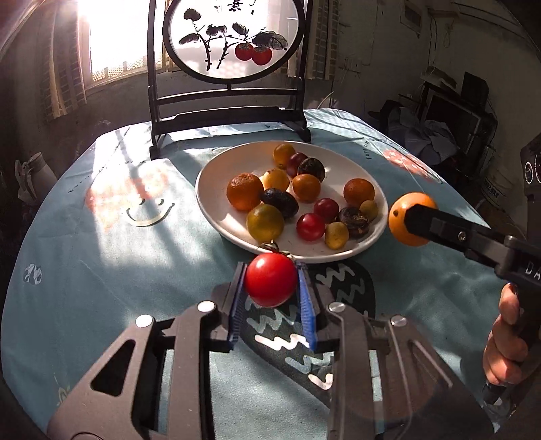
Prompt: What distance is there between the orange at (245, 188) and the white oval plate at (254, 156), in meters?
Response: 0.122 m

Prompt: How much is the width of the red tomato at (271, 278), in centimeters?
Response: 2.9 cm

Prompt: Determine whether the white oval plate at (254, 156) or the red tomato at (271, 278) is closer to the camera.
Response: the red tomato

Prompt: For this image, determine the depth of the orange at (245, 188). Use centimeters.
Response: 24.1 cm

